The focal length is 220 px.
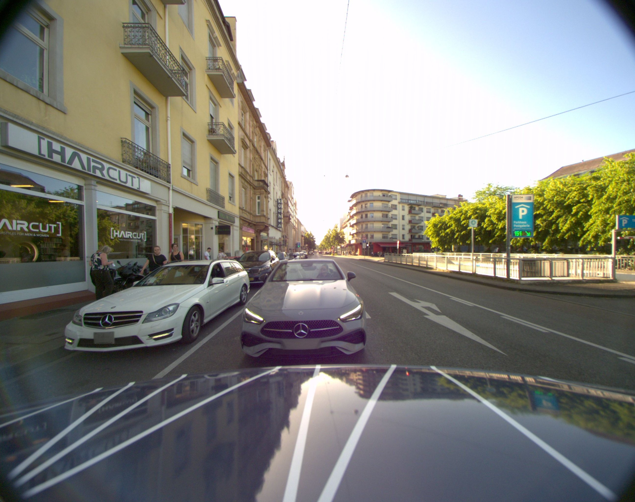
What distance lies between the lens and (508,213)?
10232mm

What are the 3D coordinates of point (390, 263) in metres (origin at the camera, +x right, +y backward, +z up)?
(8.41, -26.14, -1.13)

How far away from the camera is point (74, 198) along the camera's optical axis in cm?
655

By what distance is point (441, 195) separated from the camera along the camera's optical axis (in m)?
76.8

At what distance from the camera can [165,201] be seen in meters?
9.90

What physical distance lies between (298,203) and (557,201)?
6847cm

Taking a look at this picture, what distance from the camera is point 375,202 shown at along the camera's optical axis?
60.9 metres

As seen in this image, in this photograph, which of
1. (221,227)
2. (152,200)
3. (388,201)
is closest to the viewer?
(152,200)

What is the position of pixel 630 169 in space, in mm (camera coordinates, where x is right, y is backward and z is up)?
(18396, -13149, 4967)

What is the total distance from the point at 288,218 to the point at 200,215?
1314 inches

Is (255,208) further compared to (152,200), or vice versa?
(255,208)

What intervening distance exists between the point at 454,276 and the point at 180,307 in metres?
14.1

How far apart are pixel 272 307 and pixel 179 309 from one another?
1.76 meters

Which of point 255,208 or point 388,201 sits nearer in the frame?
point 255,208

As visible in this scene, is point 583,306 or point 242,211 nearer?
point 583,306

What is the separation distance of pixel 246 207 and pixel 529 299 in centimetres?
2053

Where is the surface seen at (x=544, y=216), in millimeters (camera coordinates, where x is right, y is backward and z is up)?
(19941, -19720, 3296)

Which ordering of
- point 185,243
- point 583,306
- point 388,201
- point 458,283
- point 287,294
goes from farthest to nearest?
point 388,201 → point 185,243 → point 458,283 → point 583,306 → point 287,294

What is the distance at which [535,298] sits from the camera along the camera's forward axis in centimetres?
789

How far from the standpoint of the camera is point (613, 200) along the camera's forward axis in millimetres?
13839

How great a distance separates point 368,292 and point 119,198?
9.67 metres

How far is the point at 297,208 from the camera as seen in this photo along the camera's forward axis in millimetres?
75981

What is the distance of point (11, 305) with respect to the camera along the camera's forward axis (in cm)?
505
